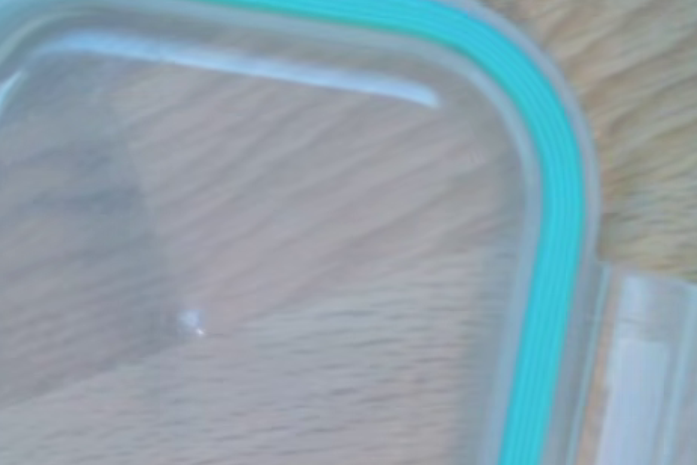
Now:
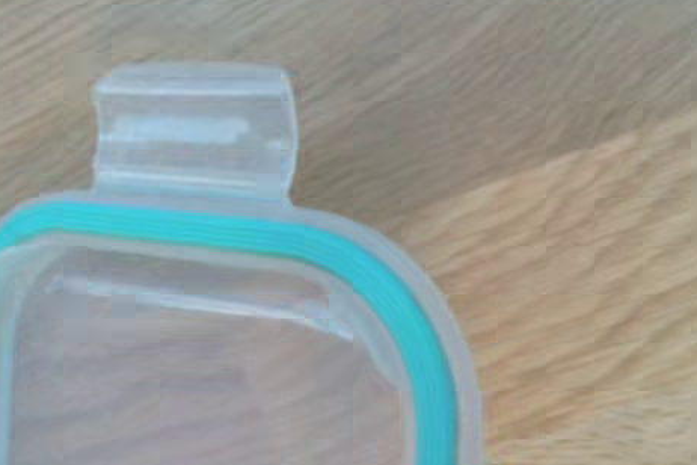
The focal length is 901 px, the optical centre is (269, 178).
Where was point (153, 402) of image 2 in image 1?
[32, 232]
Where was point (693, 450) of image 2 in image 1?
[652, 251]
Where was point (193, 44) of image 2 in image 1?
out of view
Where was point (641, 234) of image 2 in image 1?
[597, 3]
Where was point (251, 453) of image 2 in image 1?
[149, 284]
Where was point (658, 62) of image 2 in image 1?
out of view
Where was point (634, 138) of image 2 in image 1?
out of view
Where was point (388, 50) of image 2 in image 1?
out of view
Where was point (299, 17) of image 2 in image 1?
out of view
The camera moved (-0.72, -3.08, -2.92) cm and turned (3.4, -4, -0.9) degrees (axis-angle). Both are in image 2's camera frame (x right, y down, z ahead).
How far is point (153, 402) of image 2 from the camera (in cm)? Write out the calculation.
Same point in image 1: (32, 232)
Lens distortion: small
Without the rotation = (32, 232) rotated by (-3.4, 4, 0.9) degrees = (96, 281)
Disparity in y = 281 - 402 = -121 px
Pixels from centre = 281 - 178 = 103 px
Depth = (focal length * move down - pixels from centre * move ahead) / disparity = (901 * (-3.08) - 103 * (-2.92)) / (-121) = (-2775.08 - (-300.76)) / (-121) = -2474.32 / (-121) = 20.4 cm
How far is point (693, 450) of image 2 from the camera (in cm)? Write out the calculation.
Same point in image 1: (652, 251)
Lens distortion: small
Without the rotation = (652, 251) rotated by (-3.4, 4, 0.9) degrees = (730, 315)
Disparity in y = 315 - 450 = -135 px
Pixels from centre = 315 - 178 = 137 px
Depth = (focal length * move down - pixels from centre * move ahead) / disparity = (901 * (-3.08) - 137 * (-2.92)) / (-135) = (-2775.08 - (-400.04)) / (-135) = -2375.04 / (-135) = 17.6 cm
